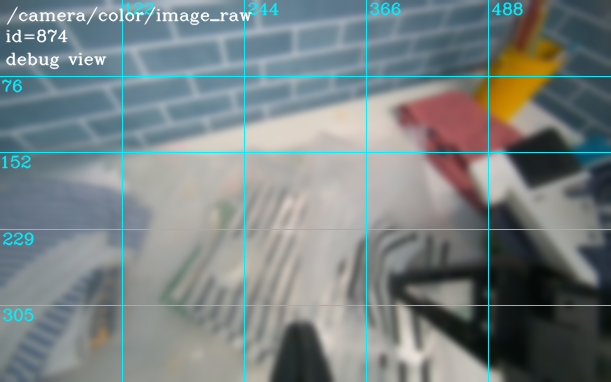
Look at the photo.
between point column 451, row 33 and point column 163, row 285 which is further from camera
point column 451, row 33
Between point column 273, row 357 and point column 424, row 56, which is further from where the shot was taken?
point column 424, row 56
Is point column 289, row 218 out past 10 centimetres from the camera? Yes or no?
yes
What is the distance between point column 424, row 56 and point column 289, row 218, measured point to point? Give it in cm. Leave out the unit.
49.8
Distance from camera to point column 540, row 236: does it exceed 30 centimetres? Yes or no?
no
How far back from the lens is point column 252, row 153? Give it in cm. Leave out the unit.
37.9
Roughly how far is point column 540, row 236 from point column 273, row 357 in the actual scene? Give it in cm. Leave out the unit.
22.6
